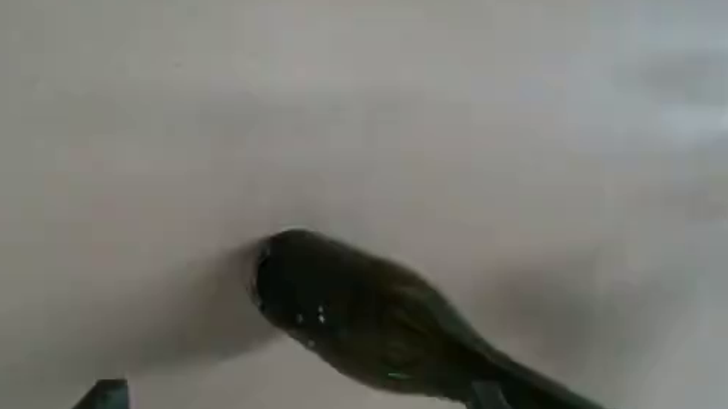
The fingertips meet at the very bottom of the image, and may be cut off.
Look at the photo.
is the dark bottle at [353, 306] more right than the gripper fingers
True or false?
true
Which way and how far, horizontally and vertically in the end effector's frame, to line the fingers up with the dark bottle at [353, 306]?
right: 1.9 cm, then down: 4.3 cm
